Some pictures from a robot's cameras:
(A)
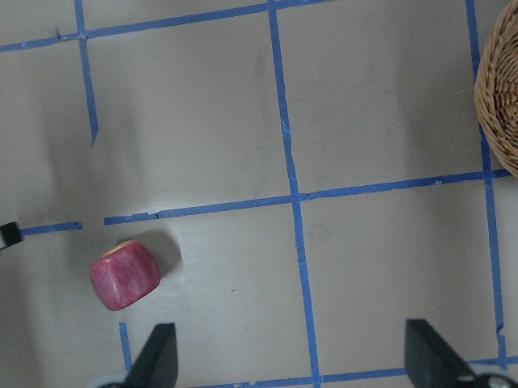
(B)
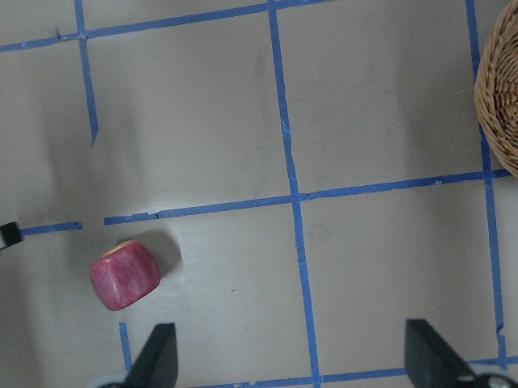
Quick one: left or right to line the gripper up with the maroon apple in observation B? Left
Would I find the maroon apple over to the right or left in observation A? Left
